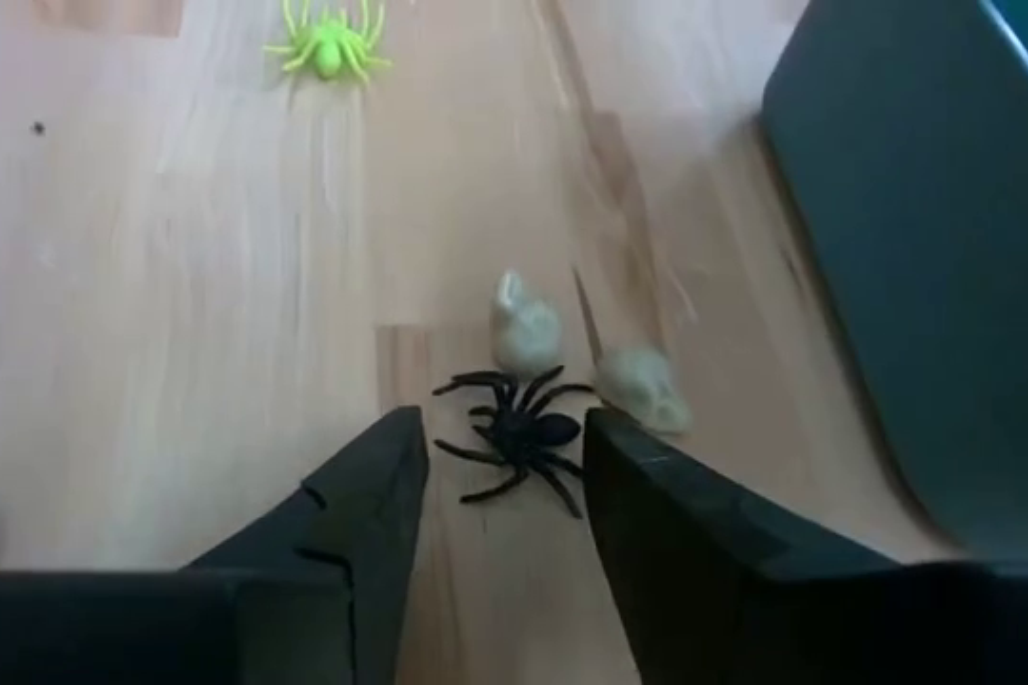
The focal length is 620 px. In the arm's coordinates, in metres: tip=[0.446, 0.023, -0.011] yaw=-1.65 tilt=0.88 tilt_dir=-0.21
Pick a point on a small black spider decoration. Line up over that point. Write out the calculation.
Small black spider decoration: pixel (524, 430)
Spot straight below the gripper: (515, 442)
Gap right in the picture ≈ 0.001 m
Gap up in the picture ≈ 0.000 m
Picture right, in the arm's axes = (cos(yaw), sin(yaw)) = (cos(-1.65), sin(-1.65)) = (-0.079, -0.997)
Picture up, in the arm's axes = (-sin(yaw), cos(yaw)) = (0.997, -0.079)
Move = gap right × picture right + gap up × picture up = 0.001 × (-0.079, -0.997) + 0.000 × (0.997, -0.079) = (0.000, -0.001) m
Goal = tip + move = (0.446, 0.023) + (0.000, -0.001) = (0.446, 0.022) m
Distance to move = √(0.000² + (-0.001)²) = 0.001 m
Already lined up (within 0.02 m)? 0.001 < 0.02, so yes
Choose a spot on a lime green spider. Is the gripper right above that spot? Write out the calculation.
Lime green spider: pixel (330, 46)
Spot straight below the gripper: (515, 442)
Gap right in the picture ≈ -0.040 m
Gap up in the picture ≈ 0.086 m
Picture right, in the arm's axes = (cos(yaw), sin(yaw)) = (cos(-1.65), sin(-1.65)) = (-0.079, -0.997)
Picture up, in the arm's axes = (-sin(yaw), cos(yaw)) = (0.997, -0.079)
Move = gap right × picture right + gap up × picture up = -0.040 × (-0.079, -0.997) + 0.086 × (0.997, -0.079) = (0.089, 0.033) m
Goal = tip + move = (0.446, 0.023) + (0.089, 0.033) = (0.535, 0.056) m
Distance to move = √(0.089² + 0.033²) = 0.095 m
Lined up (within 0.02 m)? 0.095 ≥ 0.02, so no
